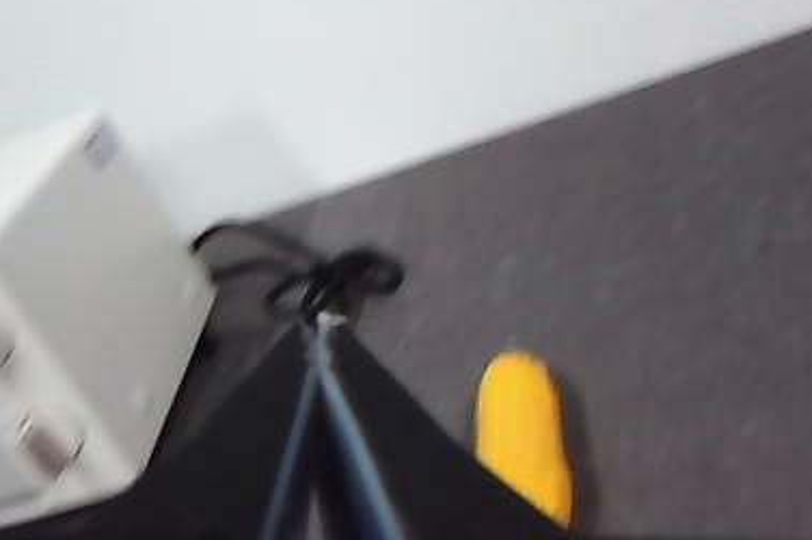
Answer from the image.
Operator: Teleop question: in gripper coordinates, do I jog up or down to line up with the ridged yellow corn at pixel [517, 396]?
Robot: Down.
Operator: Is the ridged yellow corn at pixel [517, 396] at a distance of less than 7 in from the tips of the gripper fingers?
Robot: No.
